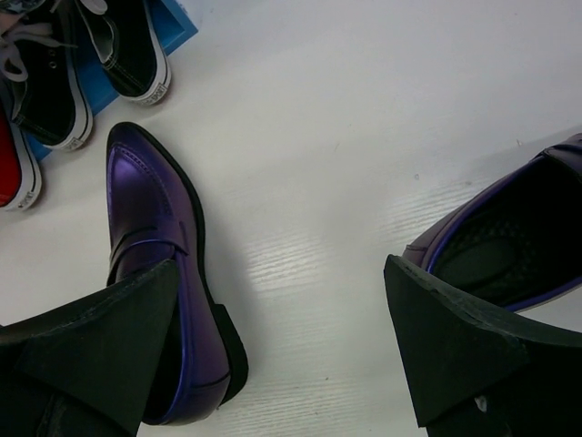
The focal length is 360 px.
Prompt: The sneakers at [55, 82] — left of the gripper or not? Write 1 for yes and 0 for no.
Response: 1

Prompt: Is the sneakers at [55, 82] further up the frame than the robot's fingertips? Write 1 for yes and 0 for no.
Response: 1.

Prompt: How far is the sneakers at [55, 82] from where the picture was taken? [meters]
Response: 0.402 meters.

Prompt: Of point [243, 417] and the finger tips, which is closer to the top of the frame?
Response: The finger tips.

